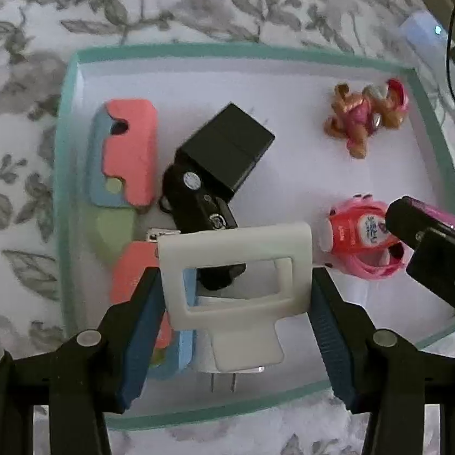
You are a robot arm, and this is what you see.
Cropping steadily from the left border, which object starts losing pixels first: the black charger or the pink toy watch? The black charger.
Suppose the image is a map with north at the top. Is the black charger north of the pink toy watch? Yes.
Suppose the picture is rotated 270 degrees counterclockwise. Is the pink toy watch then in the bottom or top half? Bottom.
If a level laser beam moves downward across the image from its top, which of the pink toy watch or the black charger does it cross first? The black charger.
